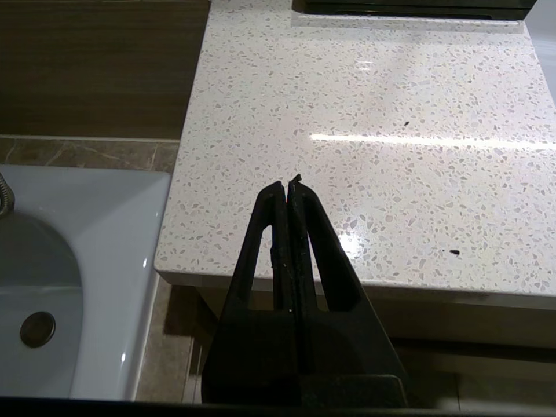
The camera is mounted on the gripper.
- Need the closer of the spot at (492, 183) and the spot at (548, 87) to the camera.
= spot at (492, 183)
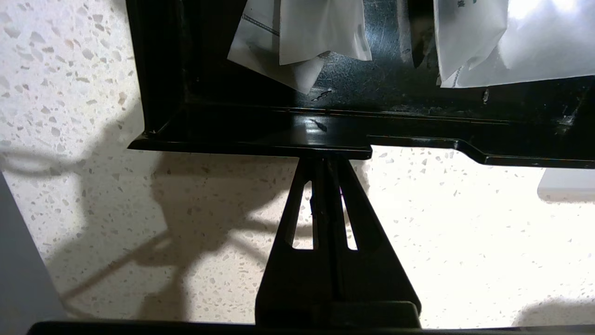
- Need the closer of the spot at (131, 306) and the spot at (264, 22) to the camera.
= spot at (264, 22)
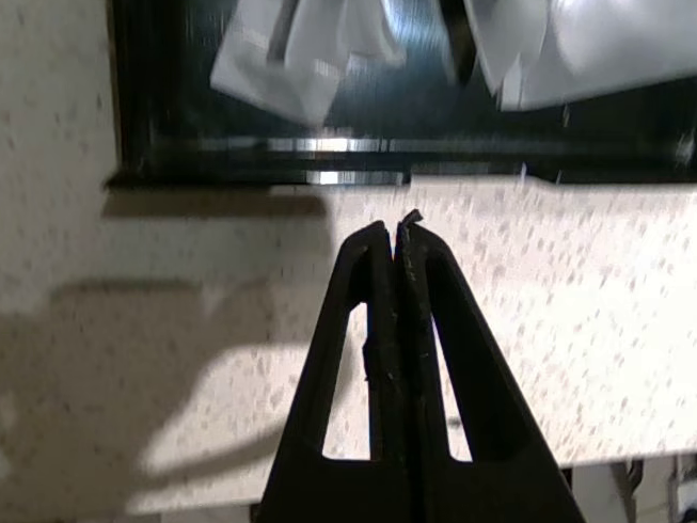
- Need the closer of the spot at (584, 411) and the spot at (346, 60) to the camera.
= spot at (346, 60)
